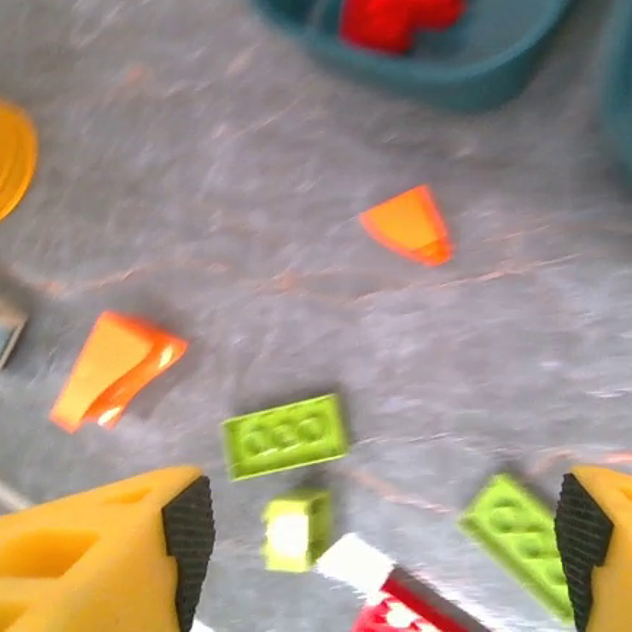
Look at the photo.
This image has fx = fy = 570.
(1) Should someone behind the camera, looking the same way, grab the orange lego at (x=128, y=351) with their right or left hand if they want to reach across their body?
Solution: Right
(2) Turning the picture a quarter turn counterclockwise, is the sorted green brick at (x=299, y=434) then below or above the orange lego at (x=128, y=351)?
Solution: Above
